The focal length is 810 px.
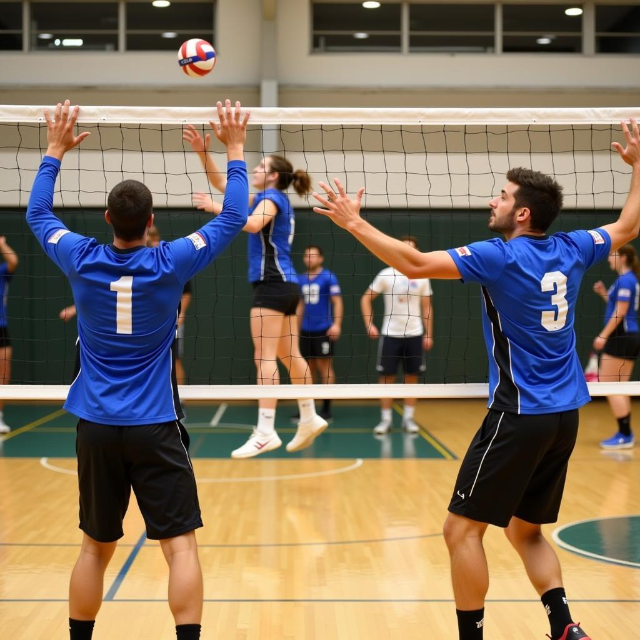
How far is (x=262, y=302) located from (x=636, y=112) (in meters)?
2.62

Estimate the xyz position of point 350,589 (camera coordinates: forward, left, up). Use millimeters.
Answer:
(4305, -165, -1440)

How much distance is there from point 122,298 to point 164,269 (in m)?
0.18

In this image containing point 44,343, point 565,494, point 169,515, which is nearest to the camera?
point 169,515

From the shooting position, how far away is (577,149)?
12414 mm

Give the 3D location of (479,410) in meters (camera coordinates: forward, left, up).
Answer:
(12.04, -2.38, -1.35)

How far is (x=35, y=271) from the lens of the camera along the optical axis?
1250cm

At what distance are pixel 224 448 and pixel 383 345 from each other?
91.6 inches

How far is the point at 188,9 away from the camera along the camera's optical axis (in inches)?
502

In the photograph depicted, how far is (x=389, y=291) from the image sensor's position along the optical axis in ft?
31.5

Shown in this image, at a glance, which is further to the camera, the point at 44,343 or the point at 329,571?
the point at 44,343

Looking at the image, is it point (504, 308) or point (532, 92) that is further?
point (532, 92)

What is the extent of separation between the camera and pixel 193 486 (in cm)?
301

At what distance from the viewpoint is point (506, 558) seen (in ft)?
15.9

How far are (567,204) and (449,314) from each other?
2.49m

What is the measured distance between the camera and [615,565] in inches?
183

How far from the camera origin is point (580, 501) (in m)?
6.18

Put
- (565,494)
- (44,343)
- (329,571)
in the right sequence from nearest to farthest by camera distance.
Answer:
(329,571) → (565,494) → (44,343)

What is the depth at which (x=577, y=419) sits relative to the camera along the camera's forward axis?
10.2 feet

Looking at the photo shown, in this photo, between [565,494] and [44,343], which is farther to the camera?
[44,343]

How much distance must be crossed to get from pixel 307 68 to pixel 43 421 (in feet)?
21.6

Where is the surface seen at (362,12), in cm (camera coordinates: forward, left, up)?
(1285, -68, 491)

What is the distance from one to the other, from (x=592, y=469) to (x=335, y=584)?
3.88 metres
